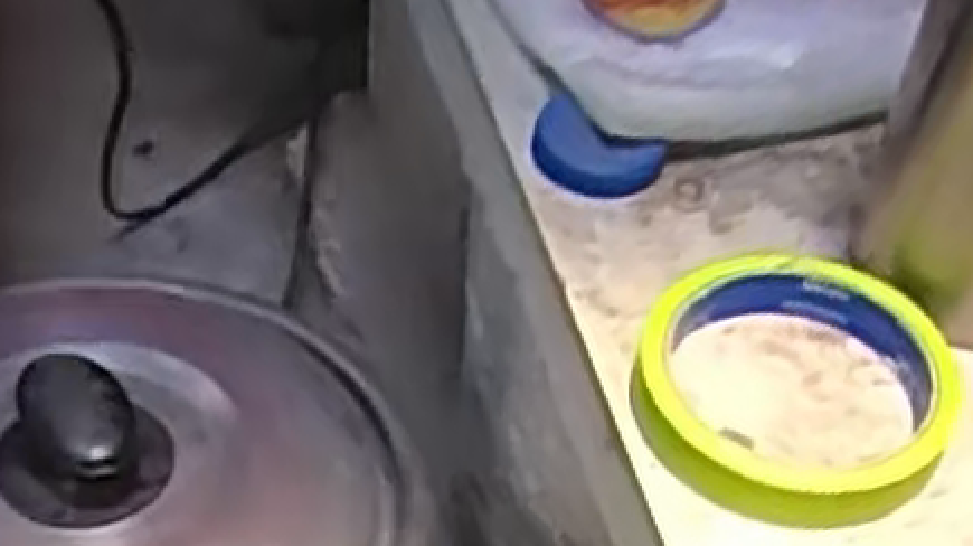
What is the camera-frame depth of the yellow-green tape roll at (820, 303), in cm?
50.8
